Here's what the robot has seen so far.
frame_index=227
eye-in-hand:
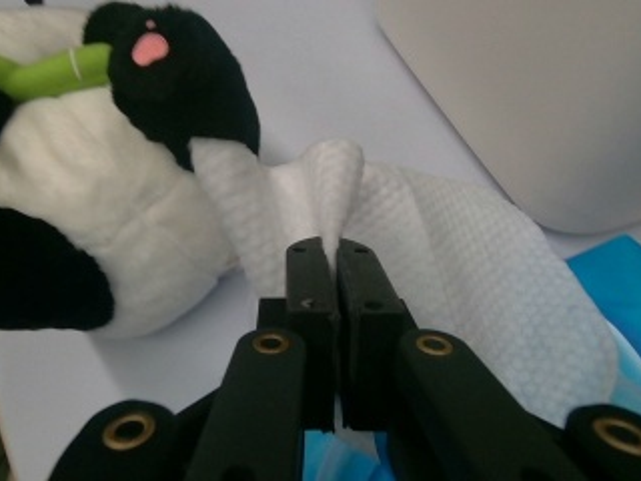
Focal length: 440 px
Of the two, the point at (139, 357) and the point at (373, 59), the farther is the point at (373, 59).
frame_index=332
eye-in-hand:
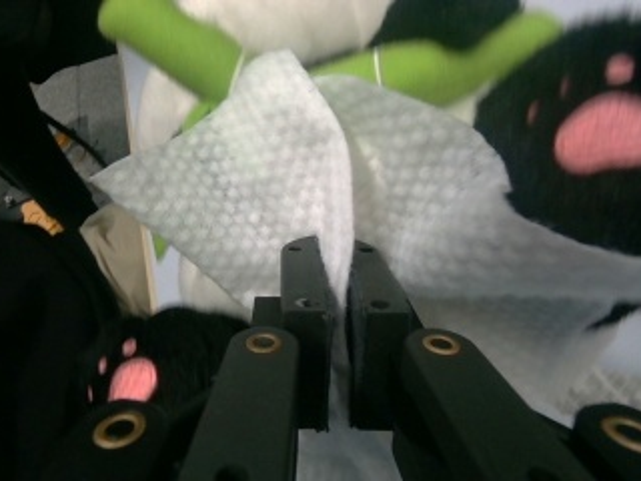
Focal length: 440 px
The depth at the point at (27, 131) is 43.4 cm.
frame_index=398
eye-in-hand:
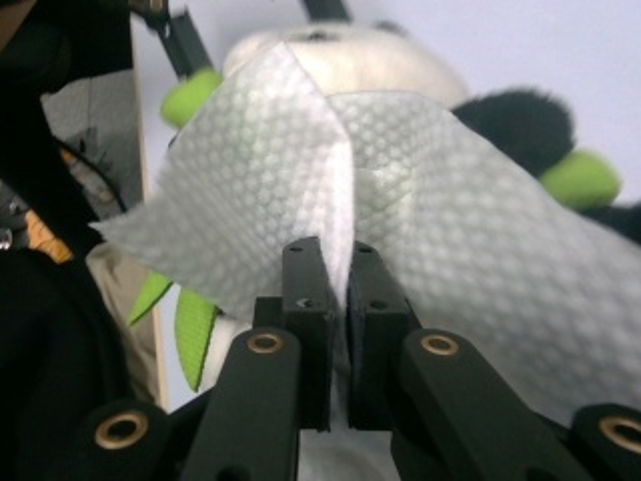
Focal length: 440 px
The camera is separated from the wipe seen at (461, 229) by 9.7 cm.
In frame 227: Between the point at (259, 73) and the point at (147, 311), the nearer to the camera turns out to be the point at (147, 311).
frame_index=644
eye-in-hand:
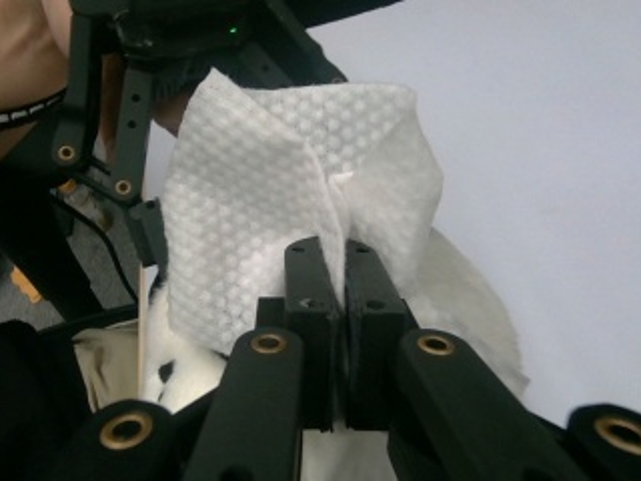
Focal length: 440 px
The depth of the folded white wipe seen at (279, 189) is 11.4 cm.
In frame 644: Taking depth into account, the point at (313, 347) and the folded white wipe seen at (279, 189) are 5.0 cm apart.
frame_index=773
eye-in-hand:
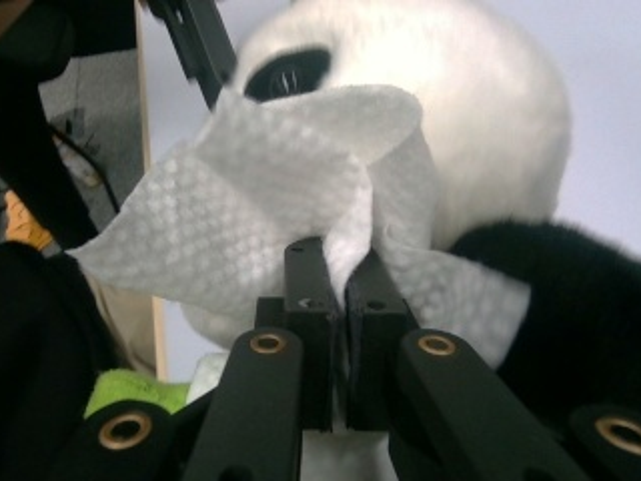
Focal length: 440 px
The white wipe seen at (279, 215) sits 11.7 cm from the camera.
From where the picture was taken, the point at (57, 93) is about 143.8 cm away.
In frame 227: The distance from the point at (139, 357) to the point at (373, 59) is 26.1 cm.
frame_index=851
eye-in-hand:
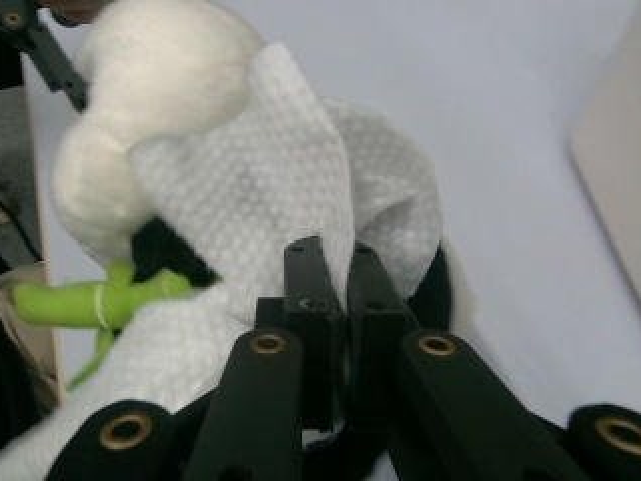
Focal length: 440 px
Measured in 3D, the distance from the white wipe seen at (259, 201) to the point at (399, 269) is 4.4 cm.
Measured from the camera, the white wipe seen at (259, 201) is 12.4 cm away.
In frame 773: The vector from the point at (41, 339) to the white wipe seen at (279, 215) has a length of 26.2 cm.
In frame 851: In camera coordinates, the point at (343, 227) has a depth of 10.2 cm.
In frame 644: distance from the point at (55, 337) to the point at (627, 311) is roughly 49.6 cm
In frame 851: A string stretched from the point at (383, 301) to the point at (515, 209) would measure 23.5 cm.
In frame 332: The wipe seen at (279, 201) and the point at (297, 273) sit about 3.9 cm from each other.
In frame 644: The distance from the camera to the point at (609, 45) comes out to 39.1 cm.
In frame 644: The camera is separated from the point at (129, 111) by 16.2 cm.
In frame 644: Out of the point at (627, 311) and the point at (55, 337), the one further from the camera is the point at (55, 337).
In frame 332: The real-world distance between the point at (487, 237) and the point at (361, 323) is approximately 4.9 cm.
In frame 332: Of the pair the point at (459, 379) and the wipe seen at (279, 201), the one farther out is the wipe seen at (279, 201).
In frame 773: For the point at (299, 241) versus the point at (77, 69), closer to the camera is the point at (299, 241).
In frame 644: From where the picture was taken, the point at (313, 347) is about 7.7 cm away.
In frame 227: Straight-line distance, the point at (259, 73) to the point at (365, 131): 10.7 cm.
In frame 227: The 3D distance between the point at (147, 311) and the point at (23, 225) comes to 6.4 cm.
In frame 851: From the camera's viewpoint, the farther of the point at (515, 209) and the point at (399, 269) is the point at (515, 209).
